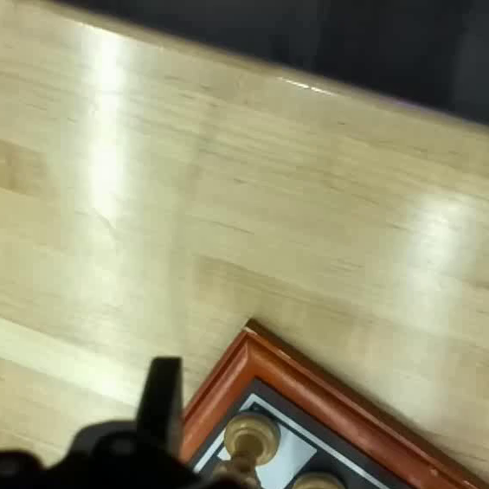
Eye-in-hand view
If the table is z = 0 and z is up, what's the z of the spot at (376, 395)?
0.0 cm
